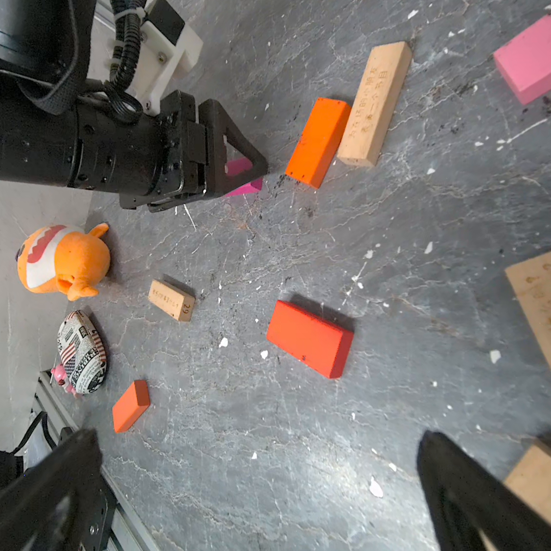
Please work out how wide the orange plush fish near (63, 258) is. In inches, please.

4.1 inches

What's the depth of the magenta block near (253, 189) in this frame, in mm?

310 millimetres

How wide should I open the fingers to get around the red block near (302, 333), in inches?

1.2 inches

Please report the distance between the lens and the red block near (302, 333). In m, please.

0.229 metres

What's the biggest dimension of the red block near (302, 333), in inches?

2.4 inches

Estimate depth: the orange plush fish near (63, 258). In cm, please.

49.5 centimetres

